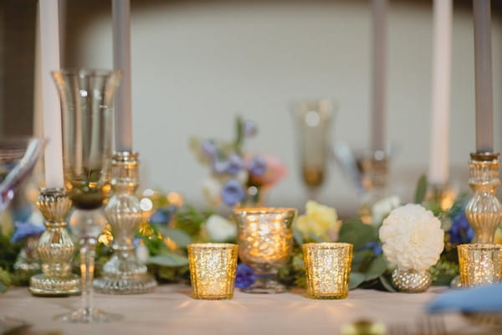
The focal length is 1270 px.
### Is the gold speckled votive cup located at 327,270's width bigger than 0.04m?
yes

### Does the width of the glass votive holder located at 265,244 exceed 0.03m?
yes

### From end to end, how long is the gold footed goblet located at 88,167 in m? Reply in plain English.
Looks like 0.26m.

### Estimate the physical length of the glass votive holder located at 265,244 from the picture. Measure in m. Reply in plain English.
It's about 0.10m long.

### What would the silver mercury glass candlestick located at 124,232 measure tip to tip in m? Reply in plain English.
About 0.16m, I think.

### How long is the candlestick stem located at 54,247 please in m? Reply in plain English.
It measures roughly 0.12m.

